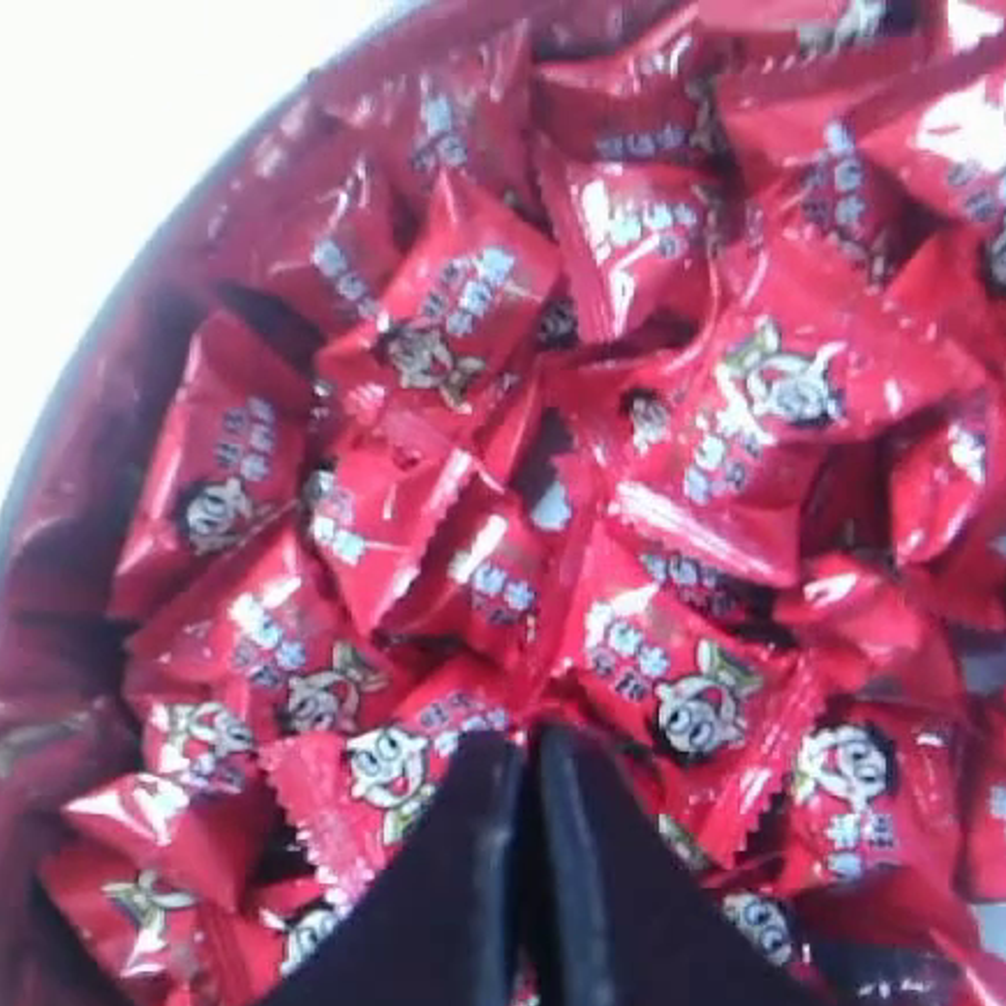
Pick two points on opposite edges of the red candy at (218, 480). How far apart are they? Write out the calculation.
True size ~ 2.0 cm
Edges: (154, 459), (288, 503)
Size in pixels = sqrt((288 - 154)**2 + (503 - 459)**2) = 141 px
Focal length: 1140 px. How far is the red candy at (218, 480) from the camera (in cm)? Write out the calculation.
Depth = focal length * true size / size in pixels = 1140 * 2.0 / 141 = 16.2 cm
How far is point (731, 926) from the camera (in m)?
0.080
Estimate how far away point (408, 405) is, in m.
0.175
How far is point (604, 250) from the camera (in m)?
0.166
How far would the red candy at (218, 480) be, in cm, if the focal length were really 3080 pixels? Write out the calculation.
Depth = focal length * true size / size in pixels = 3080 * 2.0 / 141 = 43.7 cm
